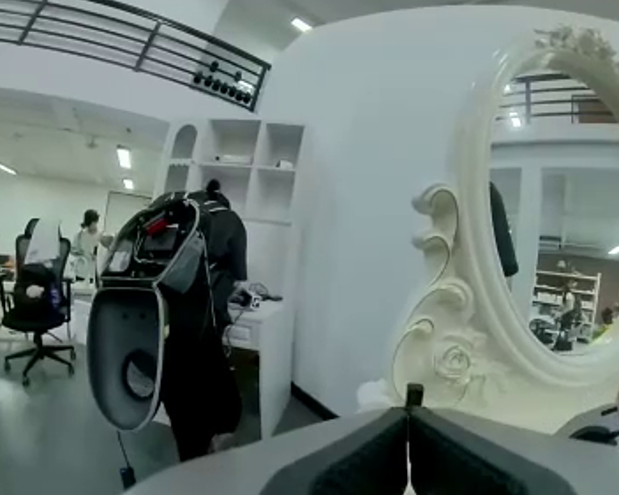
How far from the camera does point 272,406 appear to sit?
4.910 feet

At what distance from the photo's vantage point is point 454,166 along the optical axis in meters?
0.318

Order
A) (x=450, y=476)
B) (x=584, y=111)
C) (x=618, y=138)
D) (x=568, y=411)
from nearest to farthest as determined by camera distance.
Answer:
(x=450, y=476)
(x=568, y=411)
(x=618, y=138)
(x=584, y=111)

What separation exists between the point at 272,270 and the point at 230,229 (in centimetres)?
71.7

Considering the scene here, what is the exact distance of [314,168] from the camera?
5.971 ft

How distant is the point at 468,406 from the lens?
292 millimetres

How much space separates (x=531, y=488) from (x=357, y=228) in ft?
5.026

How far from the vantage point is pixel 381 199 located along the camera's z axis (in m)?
1.422

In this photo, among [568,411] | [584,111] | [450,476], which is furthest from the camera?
[584,111]

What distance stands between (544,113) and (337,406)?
3660 mm

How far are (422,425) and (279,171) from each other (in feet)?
5.809

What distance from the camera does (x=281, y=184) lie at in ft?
5.943

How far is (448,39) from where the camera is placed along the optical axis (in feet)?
4.073

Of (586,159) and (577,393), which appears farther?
(586,159)

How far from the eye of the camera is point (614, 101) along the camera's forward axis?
0.294 meters

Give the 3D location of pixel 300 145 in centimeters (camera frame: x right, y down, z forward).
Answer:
(-7.4, -64.3, 171.2)

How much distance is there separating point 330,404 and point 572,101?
3914mm

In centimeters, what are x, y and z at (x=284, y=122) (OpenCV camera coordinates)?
(-18.4, -79.2, 171.5)

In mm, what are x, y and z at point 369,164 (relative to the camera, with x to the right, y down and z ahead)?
(332, -496, 1539)

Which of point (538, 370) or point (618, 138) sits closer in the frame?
point (538, 370)

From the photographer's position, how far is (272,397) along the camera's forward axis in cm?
149.8

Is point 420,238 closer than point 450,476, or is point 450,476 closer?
point 450,476

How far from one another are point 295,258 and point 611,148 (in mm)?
3286
